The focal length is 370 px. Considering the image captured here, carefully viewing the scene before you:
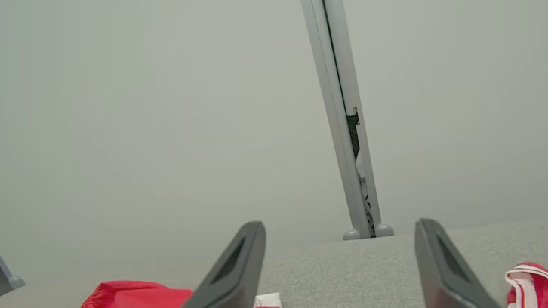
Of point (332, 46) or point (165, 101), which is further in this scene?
point (165, 101)

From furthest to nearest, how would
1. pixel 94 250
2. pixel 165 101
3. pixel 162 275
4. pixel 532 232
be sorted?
pixel 94 250, pixel 165 101, pixel 162 275, pixel 532 232

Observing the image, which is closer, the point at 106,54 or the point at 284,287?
the point at 284,287

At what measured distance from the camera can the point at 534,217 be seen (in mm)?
660

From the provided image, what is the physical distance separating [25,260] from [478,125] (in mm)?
1168

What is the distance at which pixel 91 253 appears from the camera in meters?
0.99

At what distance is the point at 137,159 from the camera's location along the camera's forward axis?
0.87 metres

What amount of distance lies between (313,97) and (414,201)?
295 mm

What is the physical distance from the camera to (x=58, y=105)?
88.5 centimetres

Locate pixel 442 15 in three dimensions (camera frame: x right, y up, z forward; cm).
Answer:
(28.8, 23.8, 62.8)

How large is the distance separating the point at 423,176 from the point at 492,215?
6.53 inches

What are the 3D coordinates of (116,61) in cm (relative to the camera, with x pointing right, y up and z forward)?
(-30.7, 17.9, 81.7)

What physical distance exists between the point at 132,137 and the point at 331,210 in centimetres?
45.5

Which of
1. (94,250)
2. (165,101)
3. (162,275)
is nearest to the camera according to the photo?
(162,275)

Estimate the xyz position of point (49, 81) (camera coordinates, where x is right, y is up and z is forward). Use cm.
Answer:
(-46.4, 14.6, 87.3)

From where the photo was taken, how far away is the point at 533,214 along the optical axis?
66.0cm

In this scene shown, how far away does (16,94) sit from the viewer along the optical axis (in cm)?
90.3

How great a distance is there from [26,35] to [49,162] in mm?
274

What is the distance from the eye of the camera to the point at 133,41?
79.4cm

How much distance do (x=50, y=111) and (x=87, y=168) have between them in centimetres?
14.0

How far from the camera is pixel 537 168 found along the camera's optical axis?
2.093 ft

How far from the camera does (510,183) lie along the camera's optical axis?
662 millimetres

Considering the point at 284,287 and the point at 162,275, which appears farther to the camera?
the point at 162,275
